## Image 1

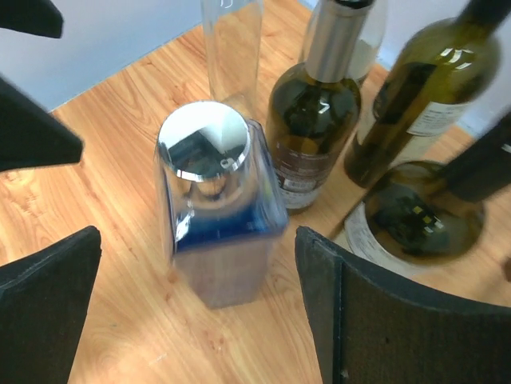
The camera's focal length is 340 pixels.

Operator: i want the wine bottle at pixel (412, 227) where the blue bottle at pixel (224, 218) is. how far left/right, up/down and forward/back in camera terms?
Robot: left: 12.2 cm / up: 1.3 cm / back: 7.7 cm
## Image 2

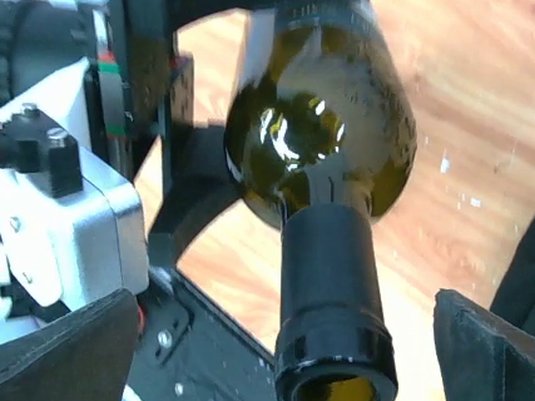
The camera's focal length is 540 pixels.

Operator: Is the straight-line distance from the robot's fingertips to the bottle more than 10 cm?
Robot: no
